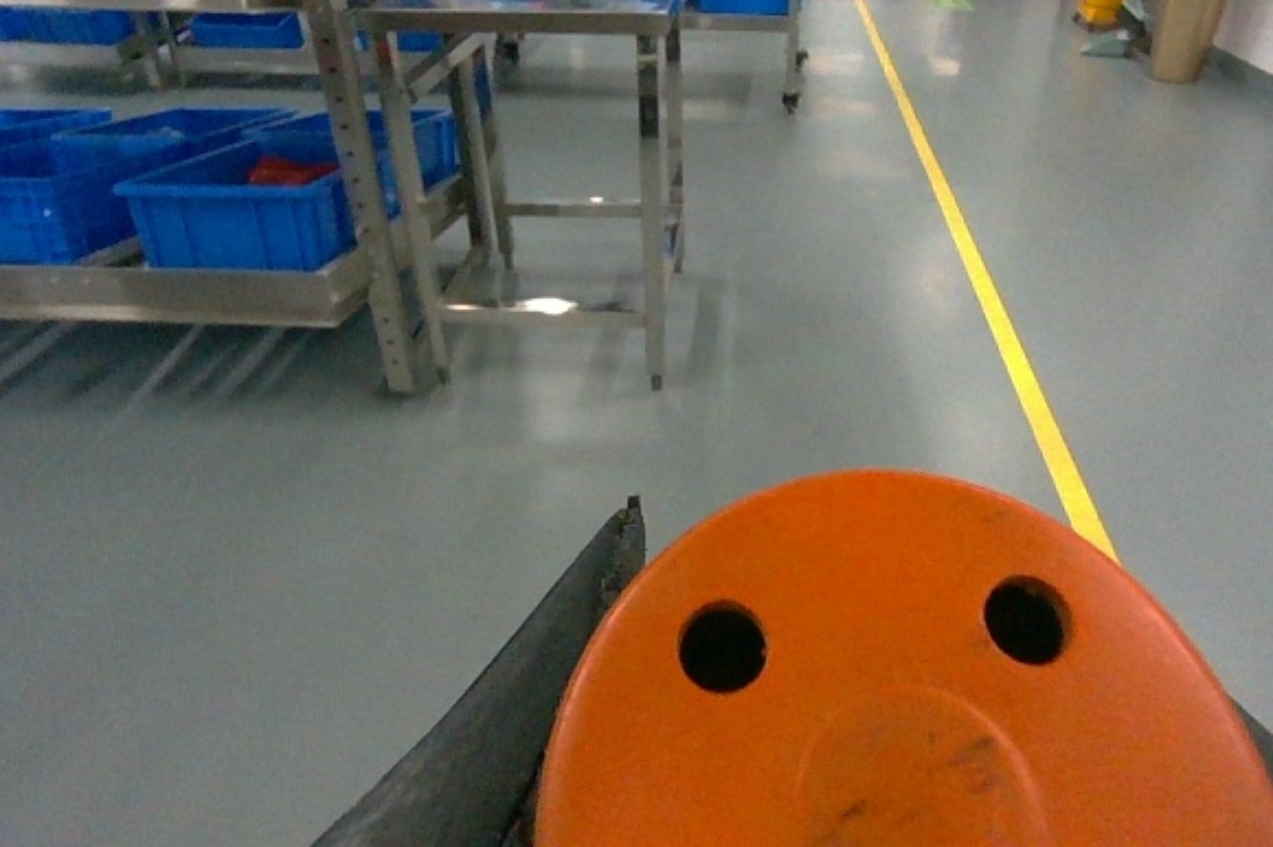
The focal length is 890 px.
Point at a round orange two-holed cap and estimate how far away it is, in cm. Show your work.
Pixel: (911, 674)
Edge pixels: (582, 658), (1203, 658)
Apparent span = 1203 - 582 = 621 px
True span ≈ 5.2 cm
Depth = focal length * true span / apparent span = 890 * 5.2 / 621 = 7.5 cm
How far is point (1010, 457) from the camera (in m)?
1.76
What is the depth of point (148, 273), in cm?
159.1
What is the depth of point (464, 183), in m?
2.32
